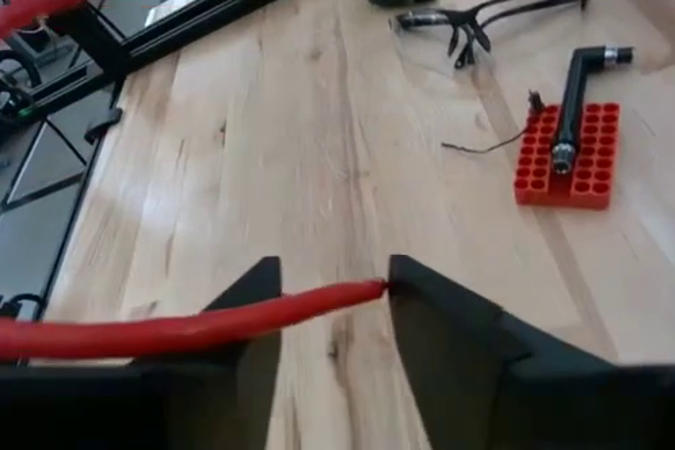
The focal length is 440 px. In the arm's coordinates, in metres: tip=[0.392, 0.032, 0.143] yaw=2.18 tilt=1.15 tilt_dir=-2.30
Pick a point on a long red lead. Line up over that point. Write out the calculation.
Long red lead: pixel (103, 331)
Spot straight below the gripper: (452, 427)
Gap right in the picture ≈ -0.021 m
Gap up in the picture ≈ -0.029 m, ignoring height (the point only appears above the landing spot because of the viewpoint)
Picture right, in the arm's axes = (cos(yaw), sin(yaw)) = (cos(2.18), sin(2.18)) = (-0.572, 0.820)
Picture up, in the arm's axes = (-sin(yaw), cos(yaw)) = (-0.820, -0.572)
Move = gap right × picture right + gap up × picture up = -0.021 × (-0.572, 0.820) + (-0.029) × (-0.820, -0.572) = (0.036, -0.001) m
New position = tip + move = (0.392, 0.032) + (0.036, -0.001) = (0.428, 0.031) m
Distance to move = √(0.036² + (-0.001)²) = 0.036 m
Lined up before the move (within 0.02 m)? 0.036 ≥ 0.02, so no
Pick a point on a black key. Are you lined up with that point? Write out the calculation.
Black key: pixel (564, 152)
Spot straight below the gripper: (452, 427)
Gap right in the picture ≈ 0.093 m
Gap up in the picture ≈ 0.116 m
Picture right, in the arm's axes = (cos(yaw), sin(yaw)) = (cos(2.18), sin(2.18)) = (-0.572, 0.820)
Picture up, in the arm's axes = (-sin(yaw), cos(yaw)) = (-0.820, -0.572)
Move = gap right × picture right + gap up × picture up = 0.093 × (-0.572, 0.820) + 0.116 × (-0.820, -0.572) = (-0.148, 0.010) m
New position = tip + move = (0.392, 0.032) + (-0.148, 0.010) = (0.244, 0.042) m
Distance to move = √((-0.148)² + 0.010²) = 0.148 m
Lined up (within 0.02 m)? 0.148 ≥ 0.02, so no
